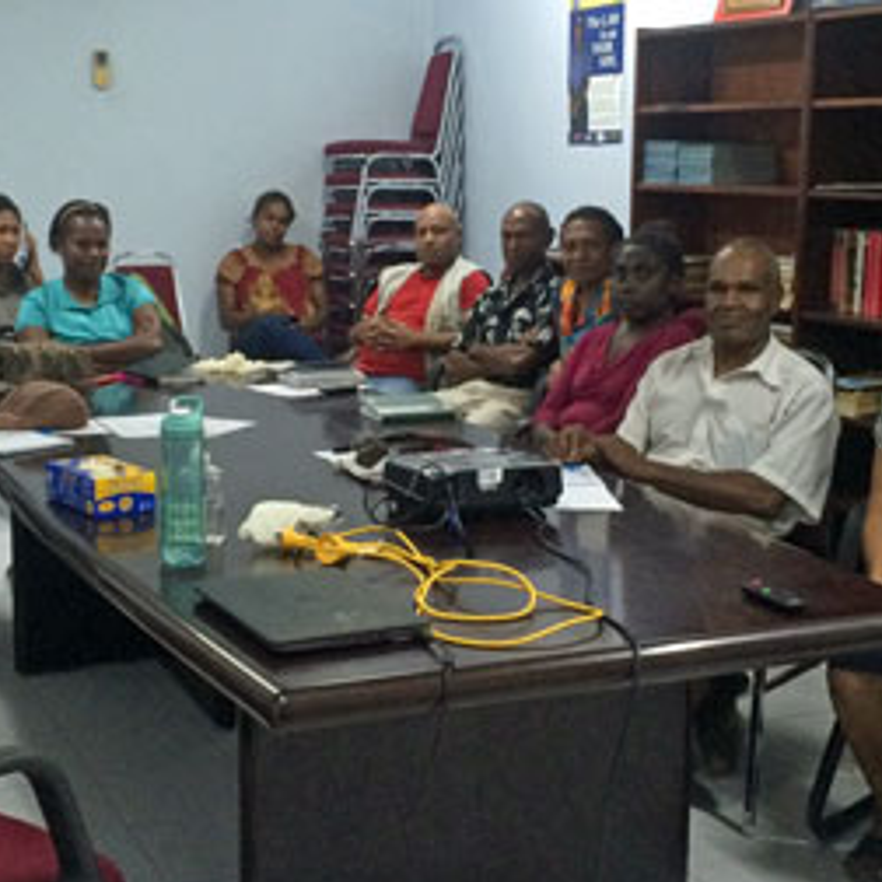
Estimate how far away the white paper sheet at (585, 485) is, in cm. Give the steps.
Opposite edges: (554, 505), (623, 505)
True size ≈ 11.2 cm
Apparent size = 623 - 554 = 69 px
Focal length ≈ 1530 px
Distance = focal length · true size / apparent size = 1530 · 11.2 / 69 = 248.3 cm
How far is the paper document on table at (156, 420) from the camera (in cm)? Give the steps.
Opposite edges: (89, 425), (255, 425)
True size ≈ 35.1 cm
Apparent size = 255 - 89 = 166 px
Distance = focal length · true size / apparent size = 1530 · 35.1 / 166 = 323.5 cm
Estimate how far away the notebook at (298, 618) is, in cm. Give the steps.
Opposite edges: (200, 606), (412, 590)
True size ≈ 24.2 cm
Apparent size = √((412 - 200)² + (606 - 590)²) = 213 px
Distance = focal length · true size / apparent size = 1530 · 24.2 / 213 = 173.8 cm
